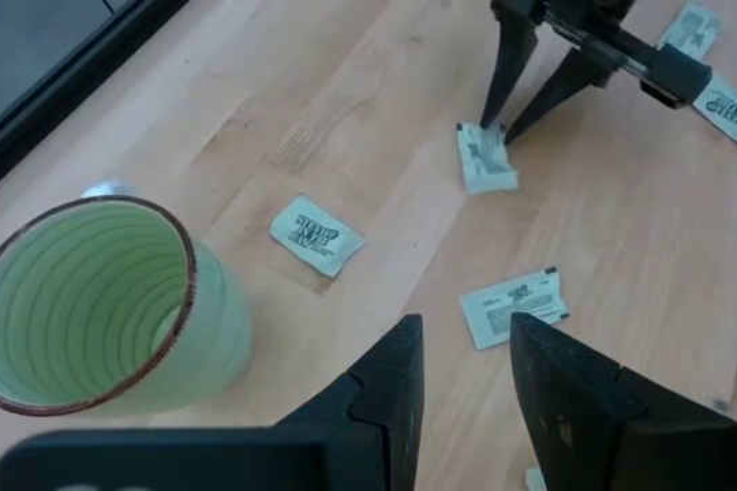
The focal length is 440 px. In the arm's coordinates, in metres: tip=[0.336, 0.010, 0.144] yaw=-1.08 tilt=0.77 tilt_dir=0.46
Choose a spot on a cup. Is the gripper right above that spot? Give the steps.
Cup: at (116, 329)
Going straight down, the gripper lands at: (435, 395)
Gap right in the image ≈ -0.168 m
Gap up in the image ≈ 0.030 m
Image right, in the arm's axes = (cos(yaw), sin(yaw)) = (cos(-1.08), sin(-1.08)) = (0.471, -0.882)
Image up, in the arm's axes = (-sin(yaw), cos(yaw)) = (0.882, 0.471)
Move = gap right × image right + gap up × image up = -0.168 × (0.471, -0.882) + 0.030 × (0.882, 0.471) = (-0.053, 0.162) m
New position = tip + move = (0.336, 0.010) + (-0.053, 0.162) = (0.283, 0.172) m
Distance to move = √((-0.053)² + 0.162²) = 0.170 m
Lined up (within 0.02 m)? 0.170 ≥ 0.02, so no
